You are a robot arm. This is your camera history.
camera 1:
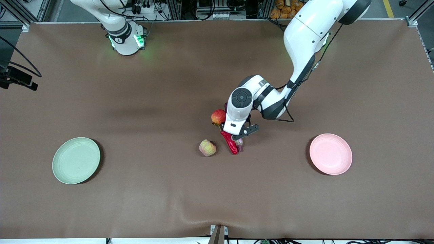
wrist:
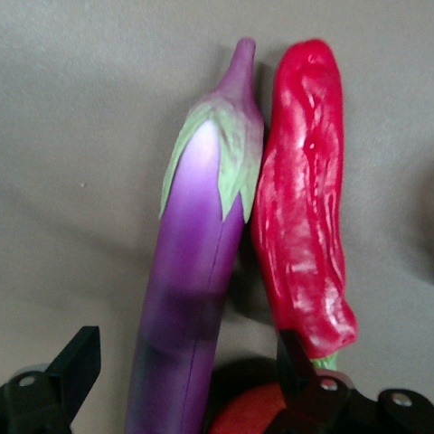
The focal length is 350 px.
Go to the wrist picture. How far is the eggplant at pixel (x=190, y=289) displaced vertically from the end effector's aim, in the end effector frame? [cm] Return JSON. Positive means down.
{"down_cm": -3.6}
